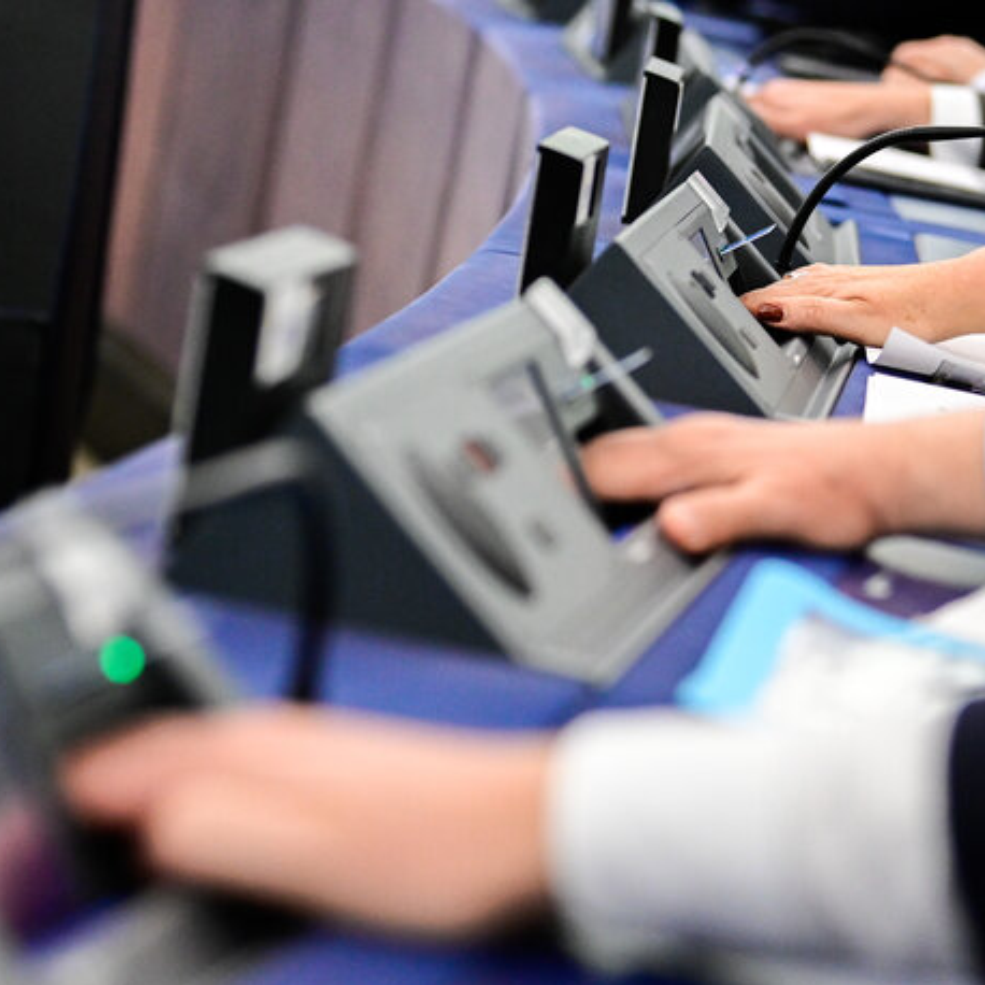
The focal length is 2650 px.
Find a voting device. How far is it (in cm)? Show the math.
Position in the image: (474, 500)
Opposite edges: (186, 525), (715, 560)
Apparent size = sqrt((715 - 186)^2 + (560 - 525)^2) = 530 px
Actual size: about 19.9 cm
Depth = focal length * actual size / apparent size = 2650 * 19.9 / 530 = 99.5 cm
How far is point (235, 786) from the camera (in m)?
0.818
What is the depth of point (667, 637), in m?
1.027
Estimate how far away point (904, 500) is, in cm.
115.9
